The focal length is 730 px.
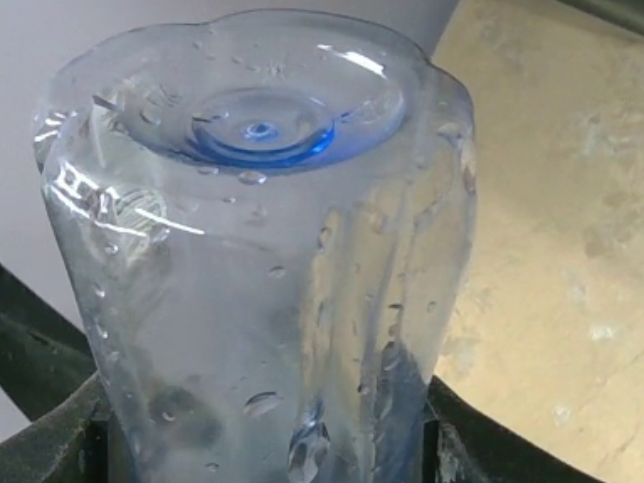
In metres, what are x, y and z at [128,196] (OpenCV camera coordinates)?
(-0.026, -0.006, 0.096)

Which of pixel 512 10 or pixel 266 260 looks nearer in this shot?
pixel 266 260

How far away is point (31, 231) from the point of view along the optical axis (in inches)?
27.65

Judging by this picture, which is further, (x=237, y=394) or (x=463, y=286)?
(x=463, y=286)

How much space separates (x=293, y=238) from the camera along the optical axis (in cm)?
10.1

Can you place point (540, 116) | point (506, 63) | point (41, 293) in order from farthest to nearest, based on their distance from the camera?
point (41, 293)
point (506, 63)
point (540, 116)

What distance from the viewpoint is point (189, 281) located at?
0.319ft

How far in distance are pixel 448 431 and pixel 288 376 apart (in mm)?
24

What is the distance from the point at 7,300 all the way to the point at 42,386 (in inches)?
1.06

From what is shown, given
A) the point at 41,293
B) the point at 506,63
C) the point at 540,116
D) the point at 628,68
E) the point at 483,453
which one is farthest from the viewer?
the point at 41,293

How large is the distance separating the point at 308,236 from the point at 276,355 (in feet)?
0.058

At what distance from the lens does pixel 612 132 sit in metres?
0.556

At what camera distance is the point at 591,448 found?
0.524 m

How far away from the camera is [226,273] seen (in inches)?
3.84

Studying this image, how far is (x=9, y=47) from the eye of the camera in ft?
1.978

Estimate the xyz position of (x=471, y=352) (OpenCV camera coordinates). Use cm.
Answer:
(12.8, 9.6, 63.3)

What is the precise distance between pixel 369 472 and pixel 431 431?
0.080 ft

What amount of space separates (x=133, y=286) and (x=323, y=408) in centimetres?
3.4

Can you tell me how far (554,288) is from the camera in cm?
57.6

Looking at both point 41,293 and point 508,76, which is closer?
point 508,76

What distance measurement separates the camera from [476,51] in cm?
69.1

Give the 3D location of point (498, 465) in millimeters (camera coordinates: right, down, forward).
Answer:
(20, 26, 85)

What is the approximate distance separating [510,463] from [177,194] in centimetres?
5.4
